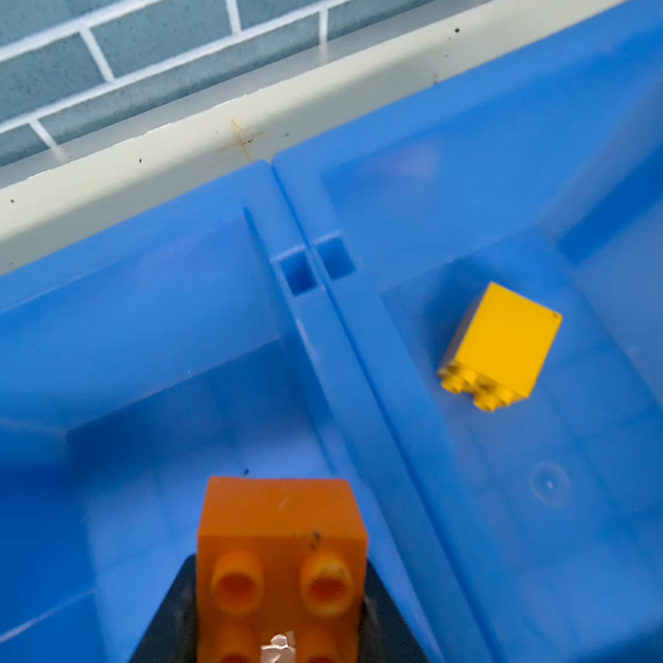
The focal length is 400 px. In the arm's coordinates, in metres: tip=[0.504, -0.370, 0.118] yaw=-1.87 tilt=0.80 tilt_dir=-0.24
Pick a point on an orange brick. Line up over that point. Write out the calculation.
Orange brick: at (282, 539)
Where the gripper would land: (275, 558)
Gap right in the image ≈ 0.003 m
Gap up in the image ≈ 0.007 m
Image right, in the arm's axes = (cos(yaw), sin(yaw)) = (cos(-1.87), sin(-1.87)) = (-0.295, -0.956)
Image up, in the arm's axes = (-sin(yaw), cos(yaw)) = (0.956, -0.295)
Move = gap right × image right + gap up × image up = 0.003 × (-0.295, -0.956) + 0.007 × (0.956, -0.295) = (0.006, -0.005) m
Goal = tip + move = (0.504, -0.370) + (0.006, -0.005) = (0.510, -0.375) m
Length of the move = √(0.006² + (-0.005)²) = 0.008 m
Already lined up (within 0.02 m)? 0.008 < 0.02, so yes
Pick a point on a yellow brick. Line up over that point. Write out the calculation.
Yellow brick: at (504, 339)
Where the gripper would land: (275, 558)
Gap right in the image ≈ 0.092 m
Gap up in the image ≈ 0.066 m
Image right, in the arm's axes = (cos(yaw), sin(yaw)) = (cos(-1.87), sin(-1.87)) = (-0.295, -0.956)
Image up, in the arm's axes = (-sin(yaw), cos(yaw)) = (0.956, -0.295)
Move = gap right × image right + gap up × image up = 0.092 × (-0.295, -0.956) + 0.066 × (0.956, -0.295) = (0.036, -0.107) m
Goal = tip + move = (0.504, -0.370) + (0.036, -0.107) = (0.540, -0.477) m
Length of the move = √(0.036² + (-0.107)²) = 0.113 m
Already lined up (within 0.02 m)? 0.113 ≥ 0.02, so no
